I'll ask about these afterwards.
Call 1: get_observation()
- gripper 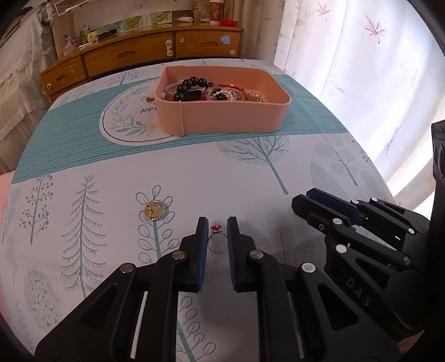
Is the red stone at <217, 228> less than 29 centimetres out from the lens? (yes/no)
yes
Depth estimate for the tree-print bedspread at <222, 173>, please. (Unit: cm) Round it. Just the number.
17
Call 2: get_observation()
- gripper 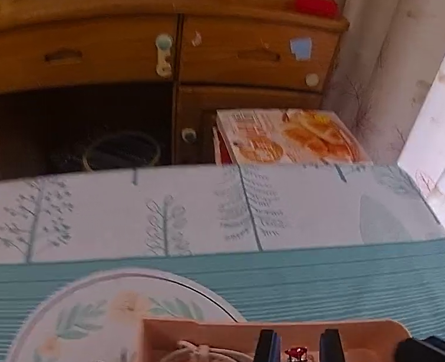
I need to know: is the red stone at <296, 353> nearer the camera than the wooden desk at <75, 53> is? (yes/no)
yes
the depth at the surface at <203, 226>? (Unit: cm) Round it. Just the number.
32
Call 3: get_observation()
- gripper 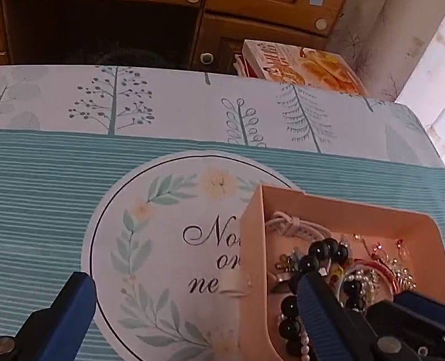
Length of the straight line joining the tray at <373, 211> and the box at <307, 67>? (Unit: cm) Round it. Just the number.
46
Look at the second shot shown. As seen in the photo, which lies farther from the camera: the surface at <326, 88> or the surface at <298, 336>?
surface at <326, 88>
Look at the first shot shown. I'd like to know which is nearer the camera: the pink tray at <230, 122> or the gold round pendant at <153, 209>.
gold round pendant
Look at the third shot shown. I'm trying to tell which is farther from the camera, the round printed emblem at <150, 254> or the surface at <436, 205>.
surface at <436, 205>
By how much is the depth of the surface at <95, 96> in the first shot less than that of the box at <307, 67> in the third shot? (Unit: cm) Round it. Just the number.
37
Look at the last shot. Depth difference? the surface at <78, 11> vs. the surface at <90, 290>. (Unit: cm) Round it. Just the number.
62
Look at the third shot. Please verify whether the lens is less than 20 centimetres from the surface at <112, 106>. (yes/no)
no
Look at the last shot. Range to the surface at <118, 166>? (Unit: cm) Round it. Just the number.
28
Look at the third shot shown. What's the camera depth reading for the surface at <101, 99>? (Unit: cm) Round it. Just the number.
32
